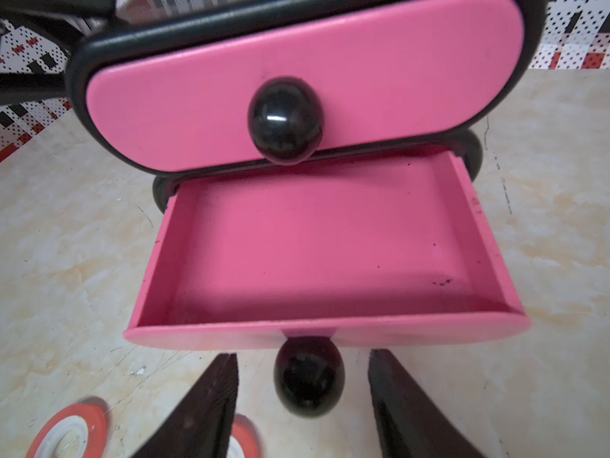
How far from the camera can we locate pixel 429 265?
146 millimetres

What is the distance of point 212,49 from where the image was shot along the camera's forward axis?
96 mm

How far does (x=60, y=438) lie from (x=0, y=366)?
10.6cm

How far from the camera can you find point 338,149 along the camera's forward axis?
0.13 m

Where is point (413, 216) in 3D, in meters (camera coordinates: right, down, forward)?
(0.064, -0.007, 0.154)

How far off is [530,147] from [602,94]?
0.439 feet

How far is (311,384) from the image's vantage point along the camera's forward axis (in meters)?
0.11

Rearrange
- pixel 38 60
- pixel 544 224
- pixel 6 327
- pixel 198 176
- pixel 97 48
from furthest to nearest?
pixel 38 60
pixel 6 327
pixel 544 224
pixel 198 176
pixel 97 48

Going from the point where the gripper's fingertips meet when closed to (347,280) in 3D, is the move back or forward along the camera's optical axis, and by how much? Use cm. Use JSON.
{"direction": "forward", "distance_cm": 5.2}

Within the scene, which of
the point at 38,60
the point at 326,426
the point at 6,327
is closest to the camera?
the point at 326,426

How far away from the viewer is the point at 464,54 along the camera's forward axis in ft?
0.32

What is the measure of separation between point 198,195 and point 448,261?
0.523 feet

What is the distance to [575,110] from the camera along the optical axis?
30.3cm

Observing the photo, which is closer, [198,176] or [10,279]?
[198,176]

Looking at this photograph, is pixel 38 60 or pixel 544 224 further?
pixel 38 60

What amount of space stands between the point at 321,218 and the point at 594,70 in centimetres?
45.2

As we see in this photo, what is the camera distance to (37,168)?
418 millimetres

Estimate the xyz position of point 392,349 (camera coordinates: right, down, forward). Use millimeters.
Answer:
(65, 84, 194)

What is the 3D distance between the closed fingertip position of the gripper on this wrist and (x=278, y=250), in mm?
75

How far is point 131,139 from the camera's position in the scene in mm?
123

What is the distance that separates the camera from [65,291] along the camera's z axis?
267 millimetres

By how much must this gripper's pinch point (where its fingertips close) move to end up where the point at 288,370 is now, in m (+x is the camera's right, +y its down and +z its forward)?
(-0.006, 0.006, 0.013)

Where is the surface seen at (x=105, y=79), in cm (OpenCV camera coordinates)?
(-8.3, -5.8, 10.4)

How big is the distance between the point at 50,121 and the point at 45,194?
260 millimetres

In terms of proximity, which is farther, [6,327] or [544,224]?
[6,327]

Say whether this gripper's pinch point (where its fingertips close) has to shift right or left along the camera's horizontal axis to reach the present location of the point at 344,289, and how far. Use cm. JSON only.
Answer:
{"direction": "right", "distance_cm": 2.3}

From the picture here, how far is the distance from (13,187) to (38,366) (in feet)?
1.09
